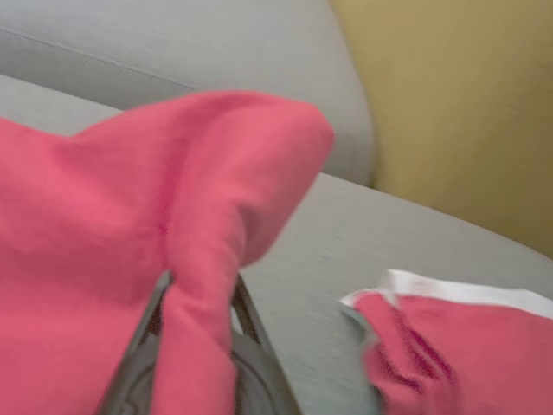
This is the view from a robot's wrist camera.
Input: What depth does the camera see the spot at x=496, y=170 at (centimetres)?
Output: I'd say 49.5 cm.
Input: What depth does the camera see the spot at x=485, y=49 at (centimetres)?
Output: I'd say 50.9 cm.
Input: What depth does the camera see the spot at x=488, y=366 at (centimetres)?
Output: I'd say 19.3 cm.
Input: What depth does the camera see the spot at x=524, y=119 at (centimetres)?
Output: I'd say 46.8 cm.
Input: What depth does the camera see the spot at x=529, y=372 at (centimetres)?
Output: I'd say 20.1 cm.
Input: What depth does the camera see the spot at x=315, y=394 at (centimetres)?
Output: I'd say 18.5 cm.
